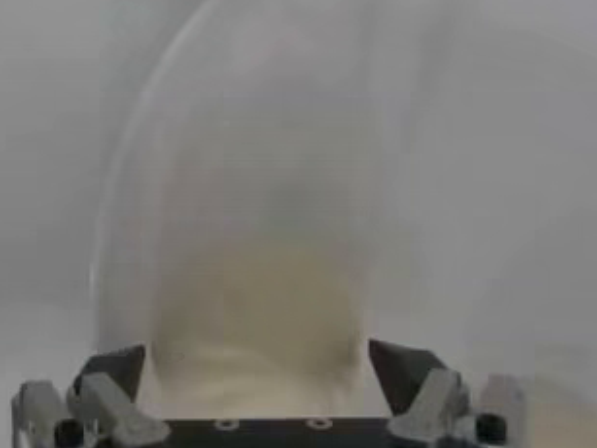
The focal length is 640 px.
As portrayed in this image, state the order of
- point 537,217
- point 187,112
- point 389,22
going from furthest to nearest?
point 537,217, point 389,22, point 187,112

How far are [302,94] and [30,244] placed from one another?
121mm

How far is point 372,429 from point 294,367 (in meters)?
0.102

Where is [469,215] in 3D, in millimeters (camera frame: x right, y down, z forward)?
(71, -4, 278)

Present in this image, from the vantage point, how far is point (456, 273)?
10.99 inches

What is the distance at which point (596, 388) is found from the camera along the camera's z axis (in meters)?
0.297

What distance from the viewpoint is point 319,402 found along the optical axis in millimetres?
272

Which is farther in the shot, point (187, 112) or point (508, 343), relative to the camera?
point (508, 343)

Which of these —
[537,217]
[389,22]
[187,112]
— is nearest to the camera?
[187,112]

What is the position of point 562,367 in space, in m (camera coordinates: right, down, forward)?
(0.114, 0.062, 0.293)

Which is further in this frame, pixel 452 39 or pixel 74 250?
pixel 452 39

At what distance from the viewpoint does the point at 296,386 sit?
0.878 feet

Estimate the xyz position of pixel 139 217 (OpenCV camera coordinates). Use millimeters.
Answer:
(-59, -3, 232)

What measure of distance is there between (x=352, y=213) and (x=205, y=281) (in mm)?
66

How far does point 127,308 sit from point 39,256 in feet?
0.138

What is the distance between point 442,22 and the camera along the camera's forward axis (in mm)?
262

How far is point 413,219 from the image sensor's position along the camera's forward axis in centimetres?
27.3

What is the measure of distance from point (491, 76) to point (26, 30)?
0.614ft

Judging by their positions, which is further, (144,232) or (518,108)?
(518,108)

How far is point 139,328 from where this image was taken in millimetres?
237

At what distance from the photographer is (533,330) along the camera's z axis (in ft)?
0.948

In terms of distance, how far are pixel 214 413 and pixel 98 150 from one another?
116mm

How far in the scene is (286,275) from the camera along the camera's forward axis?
25.8 cm
